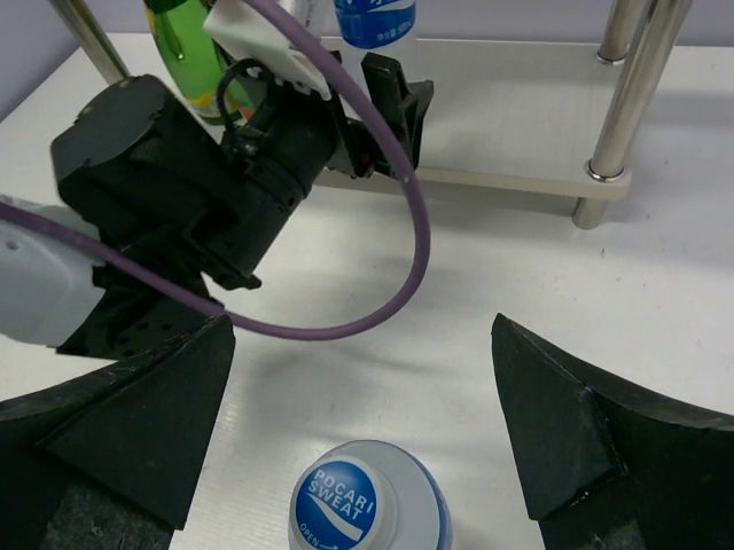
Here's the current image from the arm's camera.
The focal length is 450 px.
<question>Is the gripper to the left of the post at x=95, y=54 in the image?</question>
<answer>nope</answer>
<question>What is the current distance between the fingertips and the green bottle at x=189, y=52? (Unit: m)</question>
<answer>Something like 0.380 m.</answer>
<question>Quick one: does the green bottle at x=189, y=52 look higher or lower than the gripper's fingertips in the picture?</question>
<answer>In the picture, the green bottle at x=189, y=52 appears higher than the gripper's fingertips.</answer>
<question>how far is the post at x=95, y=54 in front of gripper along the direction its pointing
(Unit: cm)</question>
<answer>34.0 cm from the fingertips.</answer>
